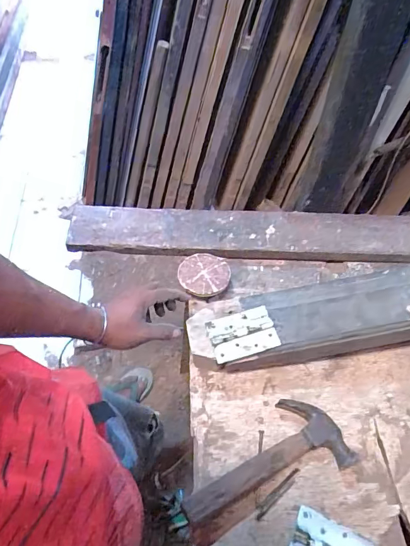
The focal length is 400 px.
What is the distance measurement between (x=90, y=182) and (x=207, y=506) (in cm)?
172.8

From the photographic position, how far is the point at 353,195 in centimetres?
172.0

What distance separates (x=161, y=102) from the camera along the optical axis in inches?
56.07

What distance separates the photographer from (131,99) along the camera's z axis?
1.55 metres

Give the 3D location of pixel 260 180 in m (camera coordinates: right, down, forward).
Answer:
(0.242, -0.401, 1.720)

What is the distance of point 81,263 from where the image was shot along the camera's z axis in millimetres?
1736

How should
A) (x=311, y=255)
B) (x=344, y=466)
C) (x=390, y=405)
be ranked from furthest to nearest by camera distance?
(x=311, y=255), (x=390, y=405), (x=344, y=466)

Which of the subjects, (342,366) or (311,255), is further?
(311,255)

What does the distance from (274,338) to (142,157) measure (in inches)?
55.51

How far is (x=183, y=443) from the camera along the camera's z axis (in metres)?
1.19

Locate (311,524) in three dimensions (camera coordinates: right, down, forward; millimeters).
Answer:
(137, 324, 511)

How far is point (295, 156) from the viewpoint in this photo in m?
1.64

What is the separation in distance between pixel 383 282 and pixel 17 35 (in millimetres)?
2598

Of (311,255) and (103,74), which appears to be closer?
(311,255)

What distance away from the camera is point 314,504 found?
20.83 inches

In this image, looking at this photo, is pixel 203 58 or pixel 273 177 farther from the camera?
pixel 273 177

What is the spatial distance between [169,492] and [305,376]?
26.10 inches

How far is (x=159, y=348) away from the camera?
132.0cm

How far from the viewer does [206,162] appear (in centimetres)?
161.8

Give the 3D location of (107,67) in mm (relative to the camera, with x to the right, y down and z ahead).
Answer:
(-340, -718, 1384)

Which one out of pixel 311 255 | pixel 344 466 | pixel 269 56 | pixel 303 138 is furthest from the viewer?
pixel 303 138

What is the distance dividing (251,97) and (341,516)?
1.31 metres

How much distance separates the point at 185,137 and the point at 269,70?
41.8cm
